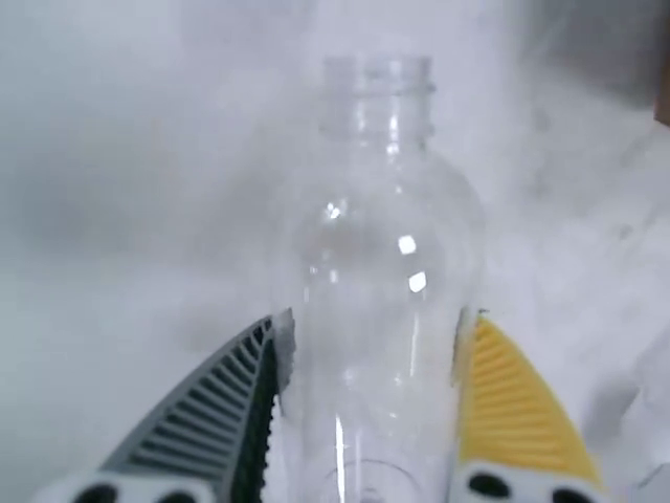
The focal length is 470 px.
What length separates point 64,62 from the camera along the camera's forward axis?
0.344 ft

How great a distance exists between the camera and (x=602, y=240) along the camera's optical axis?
133 millimetres

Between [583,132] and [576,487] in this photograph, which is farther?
[583,132]

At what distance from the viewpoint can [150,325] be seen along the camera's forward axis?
5.73 inches

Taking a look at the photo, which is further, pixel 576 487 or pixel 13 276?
pixel 13 276

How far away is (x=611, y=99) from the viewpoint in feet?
0.368

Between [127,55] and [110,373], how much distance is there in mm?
102

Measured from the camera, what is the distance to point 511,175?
0.122 meters

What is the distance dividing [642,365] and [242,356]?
0.437 ft

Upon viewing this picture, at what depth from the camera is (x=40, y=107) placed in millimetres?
110

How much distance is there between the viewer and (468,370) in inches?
4.73

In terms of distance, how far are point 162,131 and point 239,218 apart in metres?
0.028

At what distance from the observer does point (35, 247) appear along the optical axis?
0.426 ft

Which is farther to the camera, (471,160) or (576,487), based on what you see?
(471,160)

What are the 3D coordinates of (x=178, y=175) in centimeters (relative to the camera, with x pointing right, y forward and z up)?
(-4.0, 12.0, 2.0)

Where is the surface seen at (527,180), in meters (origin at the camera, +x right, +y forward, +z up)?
(0.049, 0.123, 0.019)

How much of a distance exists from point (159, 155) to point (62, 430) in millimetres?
116
